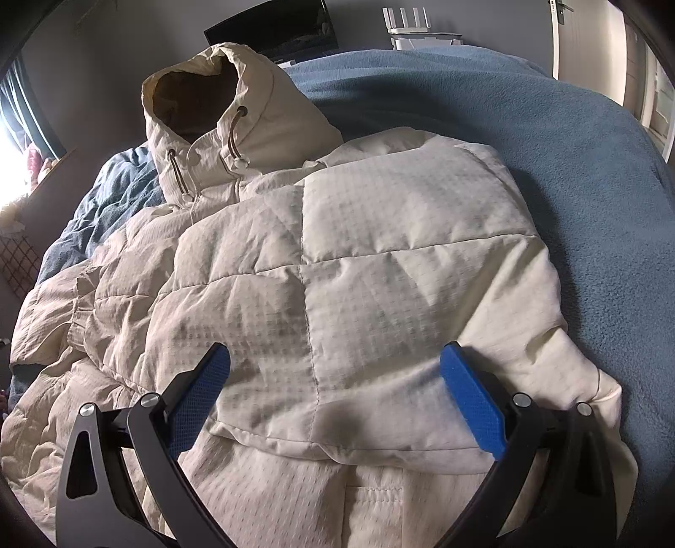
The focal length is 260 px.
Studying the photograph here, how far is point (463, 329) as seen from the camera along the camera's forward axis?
0.358 feet

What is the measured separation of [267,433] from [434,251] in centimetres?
12.0

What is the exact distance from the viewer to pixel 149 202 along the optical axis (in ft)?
1.246

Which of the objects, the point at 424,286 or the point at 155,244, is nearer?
the point at 424,286

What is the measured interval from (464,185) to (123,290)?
309 mm

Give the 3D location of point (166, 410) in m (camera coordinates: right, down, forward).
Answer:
(-0.055, 0.044, 0.060)

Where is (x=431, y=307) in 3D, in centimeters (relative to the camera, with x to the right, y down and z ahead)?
(4.2, 1.5, 11.2)

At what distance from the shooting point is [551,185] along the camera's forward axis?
170mm

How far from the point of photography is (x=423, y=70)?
0.281m

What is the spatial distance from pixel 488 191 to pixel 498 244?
4.5 centimetres

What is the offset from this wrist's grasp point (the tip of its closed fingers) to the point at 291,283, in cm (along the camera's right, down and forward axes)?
(-2.7, -3.1, 1.0)

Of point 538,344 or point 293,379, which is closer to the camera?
point 538,344

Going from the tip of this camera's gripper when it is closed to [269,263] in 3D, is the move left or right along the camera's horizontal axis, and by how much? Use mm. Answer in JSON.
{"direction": "left", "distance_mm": 42}

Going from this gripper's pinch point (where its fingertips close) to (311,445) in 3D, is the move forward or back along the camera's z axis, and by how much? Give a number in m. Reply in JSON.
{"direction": "back", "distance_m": 0.035}

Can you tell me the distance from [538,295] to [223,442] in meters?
0.177

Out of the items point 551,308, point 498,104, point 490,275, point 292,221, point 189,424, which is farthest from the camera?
point 498,104

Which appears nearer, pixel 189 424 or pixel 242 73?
pixel 189 424

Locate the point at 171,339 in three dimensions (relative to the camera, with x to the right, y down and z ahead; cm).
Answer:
(-10.8, 4.3, 13.9)

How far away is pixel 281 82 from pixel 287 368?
0.875ft

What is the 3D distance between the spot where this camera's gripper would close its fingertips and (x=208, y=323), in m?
0.079

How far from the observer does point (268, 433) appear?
10.3 cm

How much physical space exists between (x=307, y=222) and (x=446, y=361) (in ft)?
0.372

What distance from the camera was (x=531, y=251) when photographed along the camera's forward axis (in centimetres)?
10.4

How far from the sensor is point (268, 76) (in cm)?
20.2

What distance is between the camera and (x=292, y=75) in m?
0.446

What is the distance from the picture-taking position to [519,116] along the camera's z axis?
0.215 metres

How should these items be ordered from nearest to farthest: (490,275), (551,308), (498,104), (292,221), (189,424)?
(189,424) < (551,308) < (490,275) < (292,221) < (498,104)
